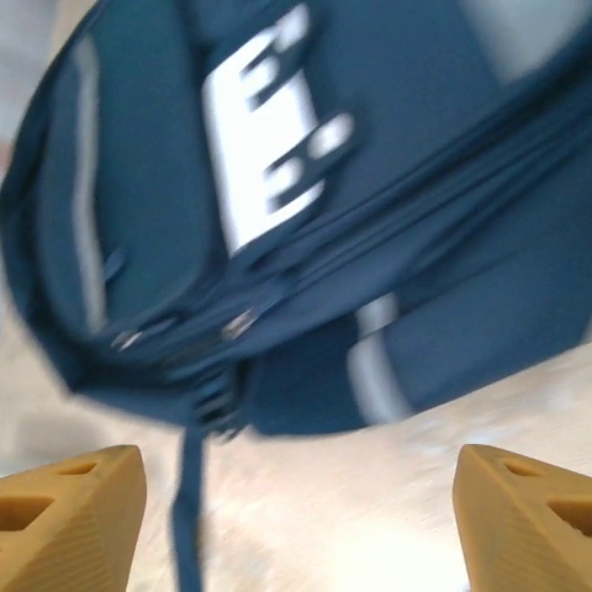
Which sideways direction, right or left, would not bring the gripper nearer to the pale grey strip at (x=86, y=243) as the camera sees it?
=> right
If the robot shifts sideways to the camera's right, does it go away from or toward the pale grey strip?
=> away from
